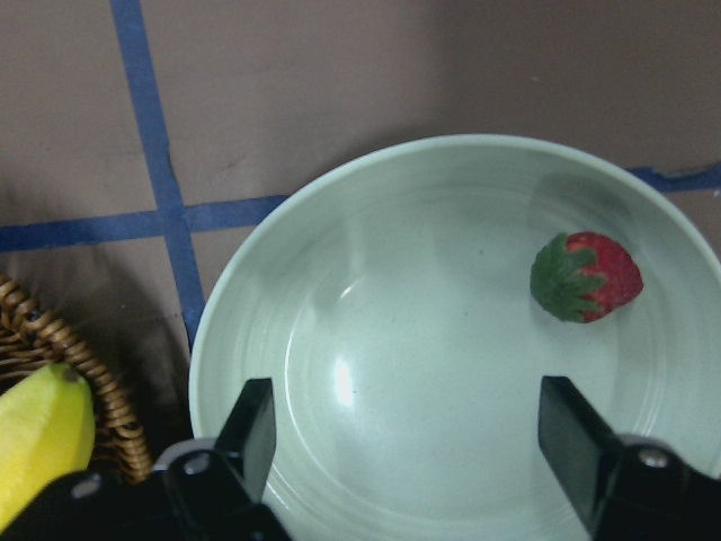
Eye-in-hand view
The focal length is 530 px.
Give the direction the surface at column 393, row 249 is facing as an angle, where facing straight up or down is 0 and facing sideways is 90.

3 degrees

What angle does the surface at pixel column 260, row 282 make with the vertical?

45 degrees

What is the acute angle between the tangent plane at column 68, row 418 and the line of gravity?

28 degrees

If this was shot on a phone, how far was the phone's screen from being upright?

72 degrees

